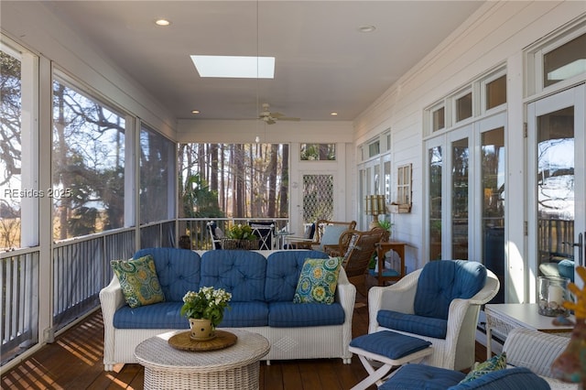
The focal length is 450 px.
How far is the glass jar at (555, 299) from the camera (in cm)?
271.1
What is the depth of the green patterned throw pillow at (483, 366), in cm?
160.7
